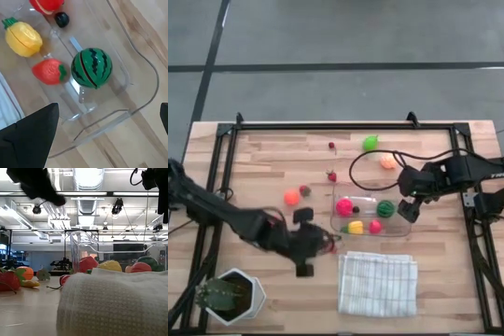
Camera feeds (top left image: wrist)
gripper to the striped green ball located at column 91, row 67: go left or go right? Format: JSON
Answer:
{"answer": "left"}
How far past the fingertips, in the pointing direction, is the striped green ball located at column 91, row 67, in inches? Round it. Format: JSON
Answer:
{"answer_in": 4}
